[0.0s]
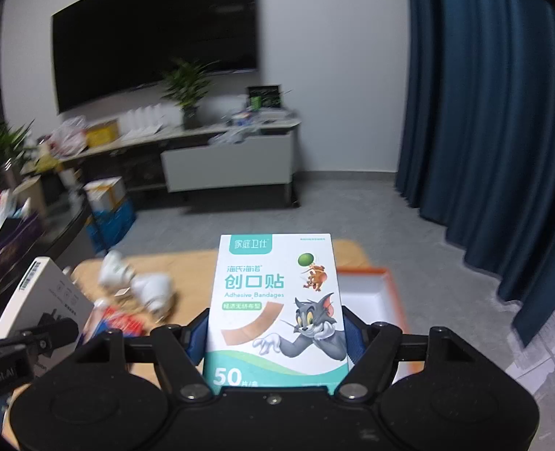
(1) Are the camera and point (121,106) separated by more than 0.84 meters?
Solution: yes
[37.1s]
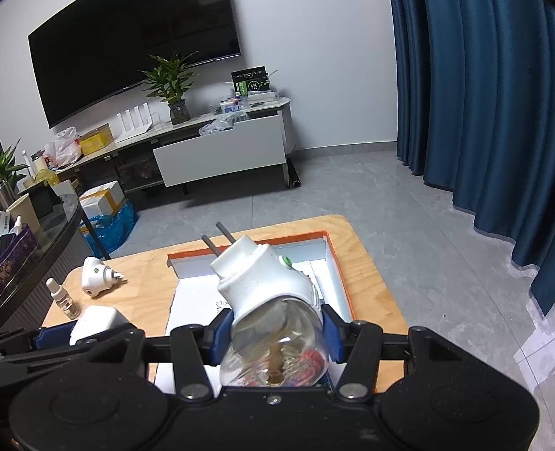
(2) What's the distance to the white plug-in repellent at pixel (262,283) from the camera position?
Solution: 0.12 meters
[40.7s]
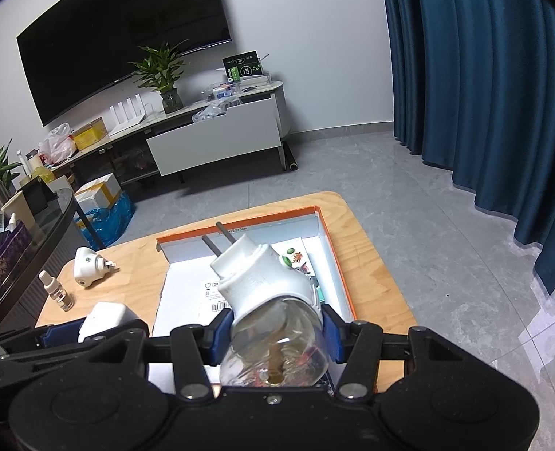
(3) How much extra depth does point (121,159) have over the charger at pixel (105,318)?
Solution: 1.15 meters
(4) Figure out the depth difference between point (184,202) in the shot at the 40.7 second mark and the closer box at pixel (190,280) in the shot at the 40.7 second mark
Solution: 1.01 meters
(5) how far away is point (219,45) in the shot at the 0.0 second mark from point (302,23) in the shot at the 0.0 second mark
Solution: 0.48 meters
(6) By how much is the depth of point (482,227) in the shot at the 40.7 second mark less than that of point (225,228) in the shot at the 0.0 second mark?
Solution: 0.48 meters
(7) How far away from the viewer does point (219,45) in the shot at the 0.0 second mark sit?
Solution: 1.25 meters
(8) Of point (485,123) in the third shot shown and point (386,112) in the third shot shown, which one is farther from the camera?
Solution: point (386,112) in the third shot shown
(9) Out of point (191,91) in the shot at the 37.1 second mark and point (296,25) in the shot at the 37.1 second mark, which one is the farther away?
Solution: point (191,91) in the shot at the 37.1 second mark
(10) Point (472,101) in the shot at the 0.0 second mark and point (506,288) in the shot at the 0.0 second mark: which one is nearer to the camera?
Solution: point (506,288) in the shot at the 0.0 second mark
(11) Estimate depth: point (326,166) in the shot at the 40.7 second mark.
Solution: 1.38 meters
